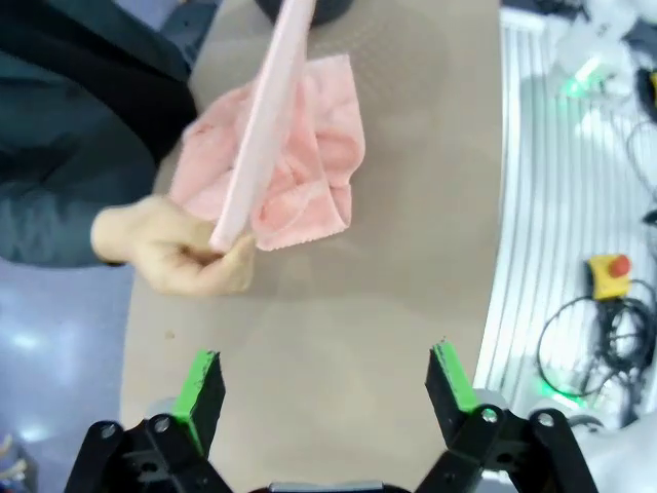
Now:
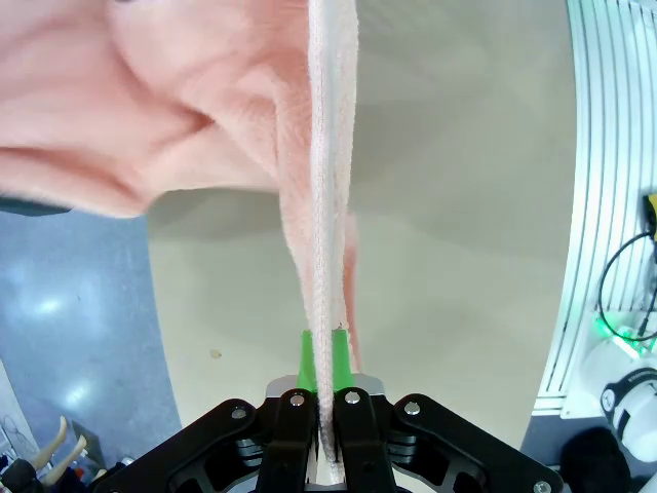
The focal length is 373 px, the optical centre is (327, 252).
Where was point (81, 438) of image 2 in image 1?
[21, 460]
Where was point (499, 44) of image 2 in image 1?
[441, 114]
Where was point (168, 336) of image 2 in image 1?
[137, 314]
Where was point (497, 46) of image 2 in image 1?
[439, 115]
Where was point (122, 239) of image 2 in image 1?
[115, 282]
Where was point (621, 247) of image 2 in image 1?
[562, 307]
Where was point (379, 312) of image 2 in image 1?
[317, 313]
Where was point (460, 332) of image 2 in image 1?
[387, 341]
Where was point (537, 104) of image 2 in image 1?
[467, 158]
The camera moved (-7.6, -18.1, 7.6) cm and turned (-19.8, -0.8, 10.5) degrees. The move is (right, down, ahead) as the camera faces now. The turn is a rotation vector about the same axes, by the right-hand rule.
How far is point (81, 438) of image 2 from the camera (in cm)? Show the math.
Same point in image 1: (21, 460)
Lens distortion: too large to triangulate
Depth ≈ 209.3 cm
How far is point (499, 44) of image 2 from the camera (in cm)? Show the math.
Same point in image 1: (441, 114)
Lens distortion: too large to triangulate
Depth ≈ 37.0 cm
